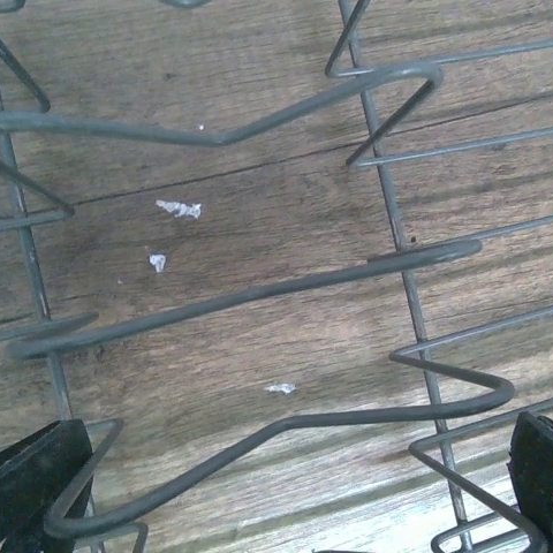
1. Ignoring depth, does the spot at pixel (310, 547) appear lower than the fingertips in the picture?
Yes.
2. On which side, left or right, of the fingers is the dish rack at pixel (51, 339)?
Left.
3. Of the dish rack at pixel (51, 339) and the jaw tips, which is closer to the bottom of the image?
The jaw tips.
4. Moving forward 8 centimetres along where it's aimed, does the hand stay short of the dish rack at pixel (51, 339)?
No
